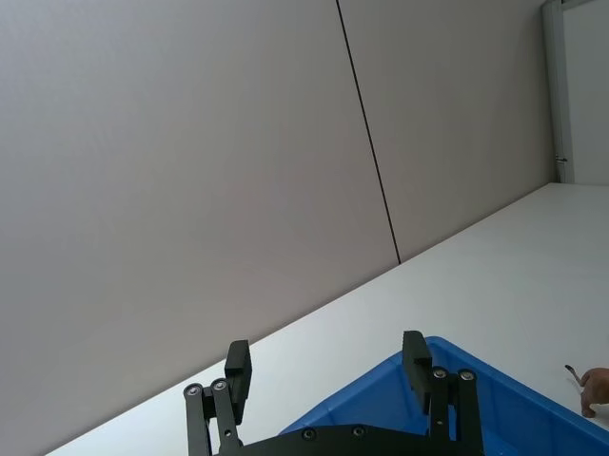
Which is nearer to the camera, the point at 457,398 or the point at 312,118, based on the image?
the point at 457,398

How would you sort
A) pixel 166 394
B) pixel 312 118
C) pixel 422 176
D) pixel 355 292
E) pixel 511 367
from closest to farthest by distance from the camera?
pixel 511 367 → pixel 166 394 → pixel 312 118 → pixel 355 292 → pixel 422 176

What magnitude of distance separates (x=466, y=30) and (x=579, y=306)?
1.551 ft

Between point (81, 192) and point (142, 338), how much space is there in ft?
0.644

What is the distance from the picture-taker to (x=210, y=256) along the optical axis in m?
0.505

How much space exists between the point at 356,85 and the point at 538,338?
0.415m

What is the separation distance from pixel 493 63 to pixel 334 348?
1.884 feet

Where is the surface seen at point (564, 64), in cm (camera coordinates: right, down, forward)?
(47.4, -29.1, 68.1)

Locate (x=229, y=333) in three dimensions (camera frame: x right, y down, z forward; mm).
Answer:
(-109, 159, 532)

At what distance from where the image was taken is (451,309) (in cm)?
49.7

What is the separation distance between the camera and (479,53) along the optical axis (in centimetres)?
65.5

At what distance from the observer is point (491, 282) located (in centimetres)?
53.0

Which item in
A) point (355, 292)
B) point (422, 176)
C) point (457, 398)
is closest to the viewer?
point (457, 398)

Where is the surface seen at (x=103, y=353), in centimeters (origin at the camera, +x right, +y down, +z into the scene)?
(-25.0, 16.2, 45.7)

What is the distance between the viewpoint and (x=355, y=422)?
0.315 meters

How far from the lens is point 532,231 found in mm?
631

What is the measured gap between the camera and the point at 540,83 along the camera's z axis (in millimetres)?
730

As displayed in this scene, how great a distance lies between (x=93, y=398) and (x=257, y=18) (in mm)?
529

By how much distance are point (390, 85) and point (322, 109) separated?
13.0cm

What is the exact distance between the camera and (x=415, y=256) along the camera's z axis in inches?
26.02

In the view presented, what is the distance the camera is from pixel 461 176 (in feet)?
2.260

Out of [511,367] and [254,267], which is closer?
[511,367]

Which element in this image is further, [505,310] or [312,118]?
[312,118]
